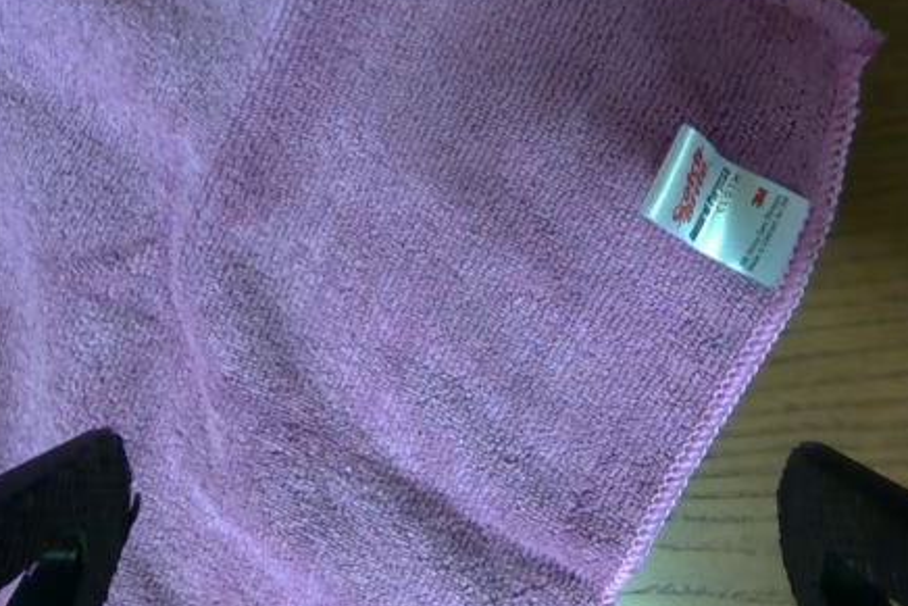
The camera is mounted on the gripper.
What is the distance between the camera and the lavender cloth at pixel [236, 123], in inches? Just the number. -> 7.0
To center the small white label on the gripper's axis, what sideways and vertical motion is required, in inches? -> 2.3 right; 0.7 up
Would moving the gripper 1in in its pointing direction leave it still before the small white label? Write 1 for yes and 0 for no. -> 1
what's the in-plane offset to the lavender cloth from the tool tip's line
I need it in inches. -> 2.2 left; 1.0 up
